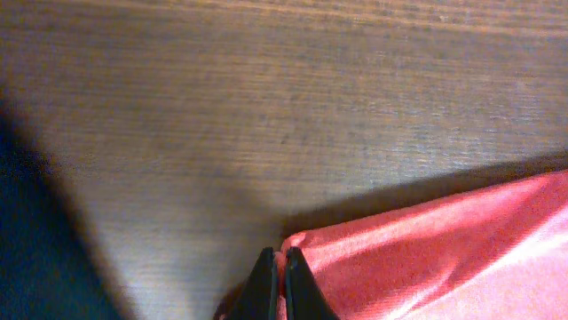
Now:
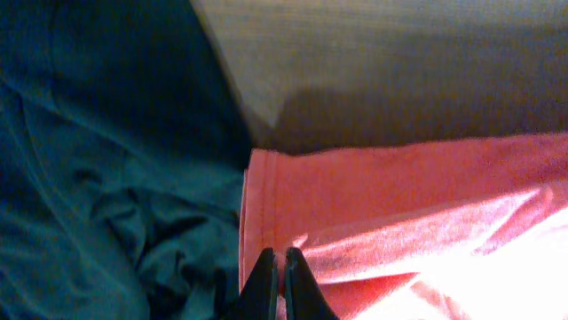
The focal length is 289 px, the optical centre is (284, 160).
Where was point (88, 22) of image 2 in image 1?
out of view
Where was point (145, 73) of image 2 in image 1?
out of view
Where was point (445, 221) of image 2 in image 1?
moved
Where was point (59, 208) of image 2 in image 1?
out of view
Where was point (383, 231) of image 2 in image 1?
moved
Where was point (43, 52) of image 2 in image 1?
out of view
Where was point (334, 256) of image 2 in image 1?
moved
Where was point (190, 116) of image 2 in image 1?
out of view
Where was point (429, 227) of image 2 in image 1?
moved
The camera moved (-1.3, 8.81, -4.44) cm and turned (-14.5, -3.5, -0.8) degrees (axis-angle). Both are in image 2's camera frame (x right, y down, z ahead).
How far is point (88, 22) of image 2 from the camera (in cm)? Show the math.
Match in image 1: out of view, so can't triangulate
Estimated depth: about 15.0 cm
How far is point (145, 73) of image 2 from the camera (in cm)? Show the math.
Match in image 1: out of view, so can't triangulate
Estimated depth: about 16.0 cm
